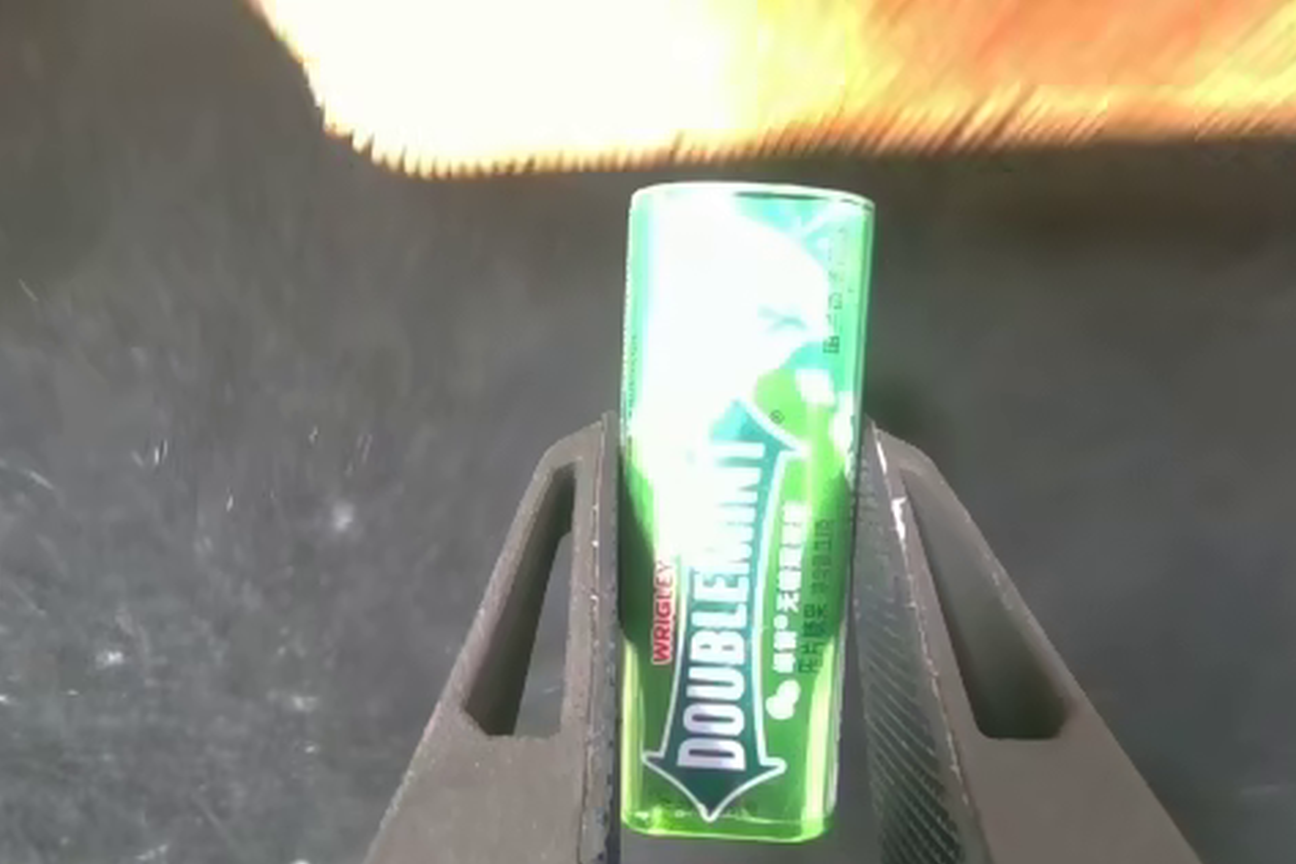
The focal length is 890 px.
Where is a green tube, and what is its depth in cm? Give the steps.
Location: (745, 252)
Endpoints: (718, 835), (752, 188)
Span in the image = √((752 − 718)² + (835 − 188)²) = 648 px
Actual span ≈ 8.1 cm
Distance = focal length × actual span / span in the image = 890 × 8.1 / 648 = 11.1 cm
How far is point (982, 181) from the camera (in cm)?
17.3
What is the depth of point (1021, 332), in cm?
17.4
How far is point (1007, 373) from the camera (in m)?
0.175
